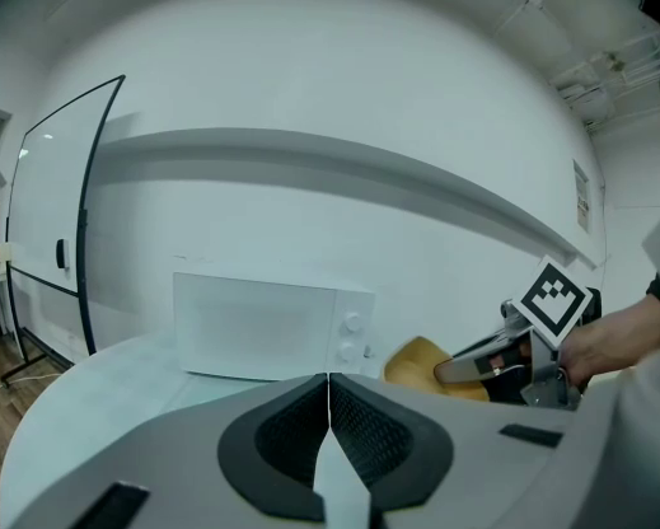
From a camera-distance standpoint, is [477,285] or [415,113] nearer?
[415,113]

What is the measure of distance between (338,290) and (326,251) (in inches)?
15.16

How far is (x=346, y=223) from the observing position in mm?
779

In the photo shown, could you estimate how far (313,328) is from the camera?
0.405 meters

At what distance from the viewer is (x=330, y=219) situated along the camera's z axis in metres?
0.770

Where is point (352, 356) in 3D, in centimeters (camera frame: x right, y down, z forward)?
(5.5, 21.6, 41.8)

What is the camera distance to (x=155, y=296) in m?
0.696

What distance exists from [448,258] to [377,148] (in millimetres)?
592

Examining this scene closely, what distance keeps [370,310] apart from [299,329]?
0.168 metres

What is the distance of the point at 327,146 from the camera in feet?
2.179

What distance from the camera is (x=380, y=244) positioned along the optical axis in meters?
0.800

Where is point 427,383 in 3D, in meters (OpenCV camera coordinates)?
(0.130, 0.153, 0.209)

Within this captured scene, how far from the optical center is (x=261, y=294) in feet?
1.225

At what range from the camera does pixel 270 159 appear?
0.727 m

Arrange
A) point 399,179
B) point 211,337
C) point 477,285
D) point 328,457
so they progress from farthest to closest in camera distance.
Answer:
1. point 477,285
2. point 399,179
3. point 211,337
4. point 328,457

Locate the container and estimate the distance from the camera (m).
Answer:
(429, 368), 0.220 m

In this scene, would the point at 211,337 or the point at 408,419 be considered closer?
the point at 408,419

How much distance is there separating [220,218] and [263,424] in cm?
82.8
